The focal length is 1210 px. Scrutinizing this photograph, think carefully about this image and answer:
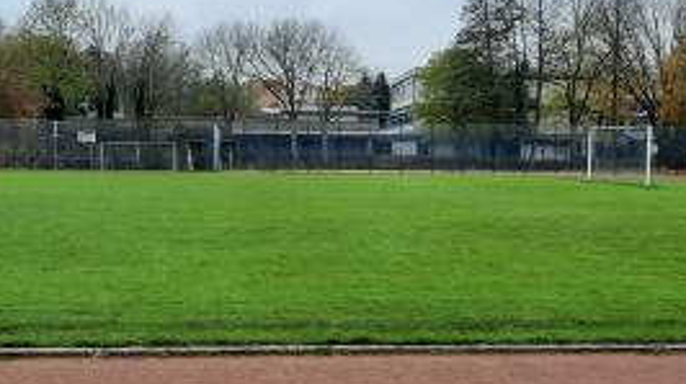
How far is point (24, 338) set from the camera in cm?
1186

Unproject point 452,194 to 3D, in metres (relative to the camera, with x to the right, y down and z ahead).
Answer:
(3.71, 0.09, 40.93)

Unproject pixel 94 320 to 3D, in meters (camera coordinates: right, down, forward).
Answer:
(-2.63, 1.36, 12.76)

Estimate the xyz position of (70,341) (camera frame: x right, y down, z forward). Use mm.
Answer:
(-2659, 1461, 11820)

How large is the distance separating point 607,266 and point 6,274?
340 inches

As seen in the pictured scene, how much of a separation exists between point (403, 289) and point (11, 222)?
11.9 meters

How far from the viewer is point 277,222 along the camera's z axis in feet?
83.8

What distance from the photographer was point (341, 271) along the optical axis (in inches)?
670

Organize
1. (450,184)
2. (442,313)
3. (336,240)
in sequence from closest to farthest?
1. (442,313)
2. (336,240)
3. (450,184)

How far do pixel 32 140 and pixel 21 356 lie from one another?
205ft

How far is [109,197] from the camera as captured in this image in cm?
3623

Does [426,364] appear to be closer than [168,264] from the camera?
Yes

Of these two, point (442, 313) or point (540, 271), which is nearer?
point (442, 313)

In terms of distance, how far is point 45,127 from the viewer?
236 ft

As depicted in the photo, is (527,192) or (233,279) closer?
(233,279)

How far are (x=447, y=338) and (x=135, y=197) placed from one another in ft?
83.0

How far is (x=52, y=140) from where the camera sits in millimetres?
71821

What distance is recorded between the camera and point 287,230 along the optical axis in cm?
2356

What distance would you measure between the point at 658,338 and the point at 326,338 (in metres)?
3.41

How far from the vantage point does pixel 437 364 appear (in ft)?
36.4

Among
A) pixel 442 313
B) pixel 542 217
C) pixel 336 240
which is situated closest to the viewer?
pixel 442 313

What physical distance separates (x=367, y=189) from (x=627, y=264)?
87.4 ft

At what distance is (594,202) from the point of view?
3598cm
